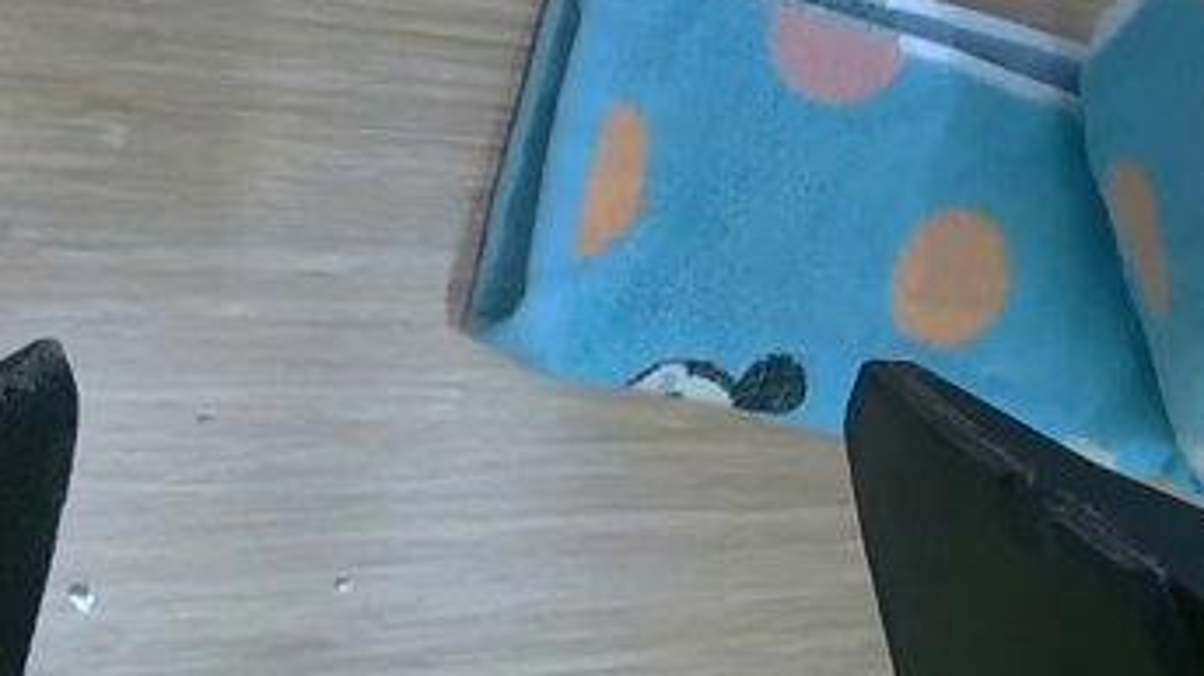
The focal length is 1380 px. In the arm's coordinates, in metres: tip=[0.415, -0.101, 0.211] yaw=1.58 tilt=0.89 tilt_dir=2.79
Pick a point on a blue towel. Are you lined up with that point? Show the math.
Blue towel: pixel (785, 173)
Spot straight below the gripper: (149, 240)
Error right in the picture ≈ 0.175 m
Error up in the picture ≈ 0.014 m
Picture right, in the arm's axes = (cos(yaw), sin(yaw)) = (cos(1.58), sin(1.58)) = (-0.009, 1.000)
Picture up, in the arm's axes = (-sin(yaw), cos(yaw)) = (-1.000, -0.009)
Move = error right × picture right + error up × picture up = 0.175 × (-0.009, 1.000) + 0.014 × (-1.000, -0.009) = (-0.016, 0.175) m
New position = tip + move = (0.415, -0.101) + (-0.016, 0.175) = (0.399, 0.074) m
Distance to move = √((-0.016)² + 0.175²) = 0.176 m
Lined up (within 0.02 m)? 0.176 ≥ 0.02, so no
